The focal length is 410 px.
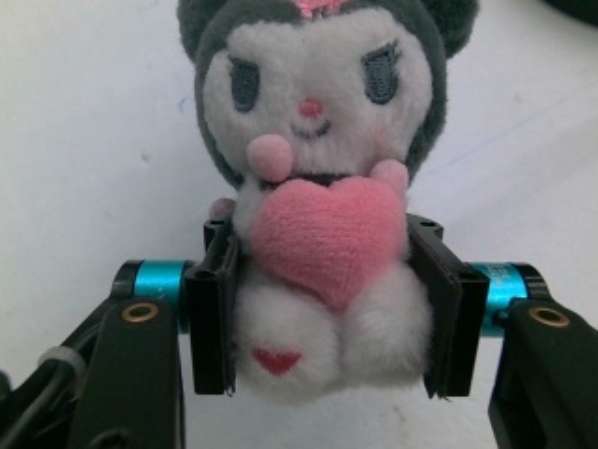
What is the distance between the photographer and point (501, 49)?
220 millimetres

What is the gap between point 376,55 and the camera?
0.067m

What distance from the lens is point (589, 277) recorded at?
179mm

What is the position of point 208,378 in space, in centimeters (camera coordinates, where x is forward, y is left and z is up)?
(7.5, 1.7, -2.9)

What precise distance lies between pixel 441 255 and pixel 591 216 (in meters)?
0.149

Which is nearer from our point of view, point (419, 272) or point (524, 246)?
point (419, 272)

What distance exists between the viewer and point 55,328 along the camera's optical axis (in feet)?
0.520

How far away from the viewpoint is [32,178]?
0.592ft

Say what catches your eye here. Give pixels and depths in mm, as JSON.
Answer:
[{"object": "small plush toy", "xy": [324, 169], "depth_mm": 71}]

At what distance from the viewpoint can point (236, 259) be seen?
7.9 cm

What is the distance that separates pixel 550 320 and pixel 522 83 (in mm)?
183

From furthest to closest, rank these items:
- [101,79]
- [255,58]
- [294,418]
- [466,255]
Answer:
1. [101,79]
2. [466,255]
3. [294,418]
4. [255,58]

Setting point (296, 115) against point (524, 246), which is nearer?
point (296, 115)

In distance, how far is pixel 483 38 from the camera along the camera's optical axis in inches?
8.75

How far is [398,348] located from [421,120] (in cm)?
4.1

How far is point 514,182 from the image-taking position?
193mm

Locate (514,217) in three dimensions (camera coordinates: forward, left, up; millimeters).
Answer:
(186, -97, 3)

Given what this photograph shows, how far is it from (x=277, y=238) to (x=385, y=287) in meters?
0.023
